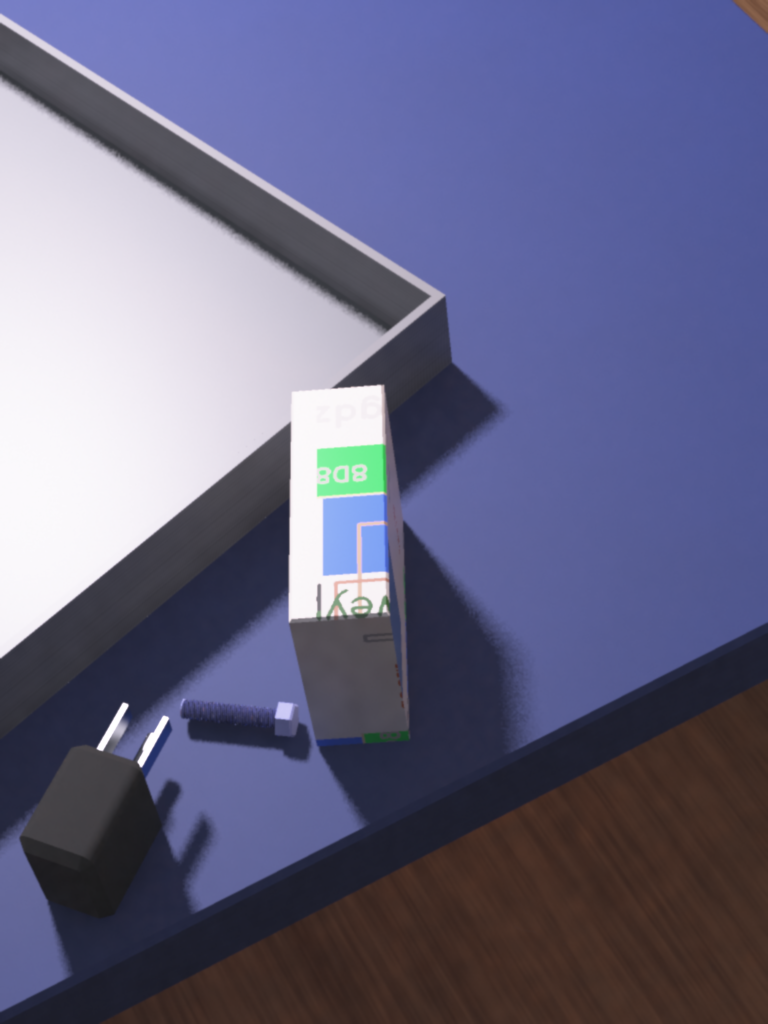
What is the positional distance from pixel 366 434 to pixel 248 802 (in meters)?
0.11

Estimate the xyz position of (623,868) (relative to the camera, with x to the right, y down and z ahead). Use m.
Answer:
(0.151, 0.225, 1.282)

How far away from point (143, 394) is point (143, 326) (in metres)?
0.03

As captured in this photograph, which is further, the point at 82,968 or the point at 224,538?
the point at 224,538

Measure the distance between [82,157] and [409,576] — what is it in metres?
0.23

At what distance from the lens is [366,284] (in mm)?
670

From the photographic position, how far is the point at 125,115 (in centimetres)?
72.3

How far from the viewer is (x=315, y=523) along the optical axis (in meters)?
0.55

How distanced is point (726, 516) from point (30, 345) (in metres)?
0.24

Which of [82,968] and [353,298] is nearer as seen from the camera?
[82,968]

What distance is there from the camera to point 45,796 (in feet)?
1.78

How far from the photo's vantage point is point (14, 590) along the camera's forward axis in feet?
2.04

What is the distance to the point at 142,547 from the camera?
595 millimetres

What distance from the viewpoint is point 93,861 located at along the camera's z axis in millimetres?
530

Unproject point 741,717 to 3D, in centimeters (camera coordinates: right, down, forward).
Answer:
(23.6, 13.5, 134.2)

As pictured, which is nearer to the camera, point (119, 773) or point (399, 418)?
point (119, 773)

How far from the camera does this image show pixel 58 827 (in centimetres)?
53.4

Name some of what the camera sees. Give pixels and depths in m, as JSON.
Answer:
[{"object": "plug", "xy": [95, 822], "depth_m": 0.534}, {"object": "bolt", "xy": [244, 715], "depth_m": 0.582}]
